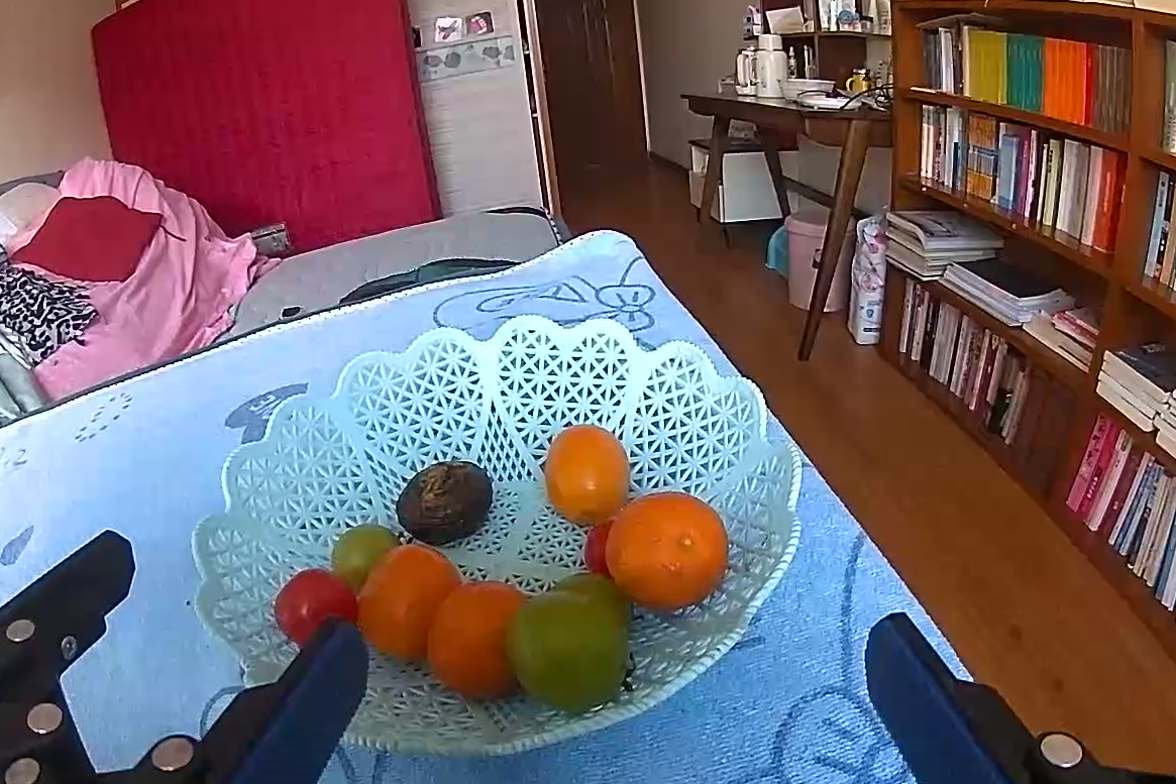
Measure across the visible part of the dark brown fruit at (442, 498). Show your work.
Actual size ≈ 3.4 cm
Opposite edges: (418, 474), (476, 531)
Apparent size = √((476 − 418)² + (531 − 474)²) = 81 px
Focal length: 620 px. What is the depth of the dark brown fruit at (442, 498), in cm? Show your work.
Distance from the camera = focal length × actual size ÷ apparent size = 620 × 3.4 ÷ 81 = 26.0 cm
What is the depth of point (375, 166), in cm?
262.7
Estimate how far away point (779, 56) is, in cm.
182.9
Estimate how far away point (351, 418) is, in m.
0.268
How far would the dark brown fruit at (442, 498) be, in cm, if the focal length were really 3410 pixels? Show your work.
Distance from the camera = focal length × actual size ÷ apparent size = 3410 × 3.4 ÷ 81 = 143.1 cm
